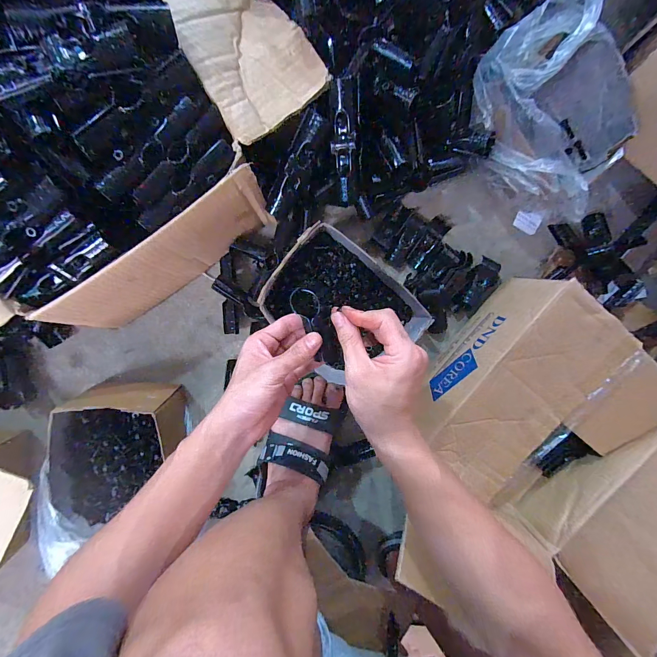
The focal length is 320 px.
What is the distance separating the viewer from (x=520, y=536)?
0.506 meters

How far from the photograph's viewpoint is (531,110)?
37.5cm

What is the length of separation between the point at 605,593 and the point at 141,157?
2.428ft

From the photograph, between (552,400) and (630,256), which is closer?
(552,400)

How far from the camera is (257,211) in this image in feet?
1.430

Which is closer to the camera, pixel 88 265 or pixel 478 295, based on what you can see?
pixel 88 265

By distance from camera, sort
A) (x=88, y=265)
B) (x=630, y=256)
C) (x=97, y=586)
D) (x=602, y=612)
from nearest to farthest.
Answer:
(x=97, y=586), (x=88, y=265), (x=602, y=612), (x=630, y=256)

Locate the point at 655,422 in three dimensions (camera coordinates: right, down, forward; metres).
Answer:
(0.470, 0.135, 0.462)

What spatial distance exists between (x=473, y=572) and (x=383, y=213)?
455 mm

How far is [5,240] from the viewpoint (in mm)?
323

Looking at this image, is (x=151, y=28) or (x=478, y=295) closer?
(x=151, y=28)

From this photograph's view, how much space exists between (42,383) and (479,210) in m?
0.749

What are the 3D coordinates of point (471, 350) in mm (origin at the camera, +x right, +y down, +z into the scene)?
(204, 32, 460)

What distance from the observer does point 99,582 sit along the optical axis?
0.843 ft

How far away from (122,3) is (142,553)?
19.07 inches

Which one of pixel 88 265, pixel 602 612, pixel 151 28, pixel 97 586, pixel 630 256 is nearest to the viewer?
pixel 97 586

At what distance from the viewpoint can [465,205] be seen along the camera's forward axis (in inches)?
20.55

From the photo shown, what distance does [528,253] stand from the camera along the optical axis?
542 mm

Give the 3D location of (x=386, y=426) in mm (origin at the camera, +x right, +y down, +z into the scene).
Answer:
(53, 89, 293)

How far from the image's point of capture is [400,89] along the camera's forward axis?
399mm

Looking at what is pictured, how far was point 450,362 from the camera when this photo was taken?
0.484m

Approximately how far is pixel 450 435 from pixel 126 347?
1.635ft

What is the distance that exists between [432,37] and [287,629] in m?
0.581
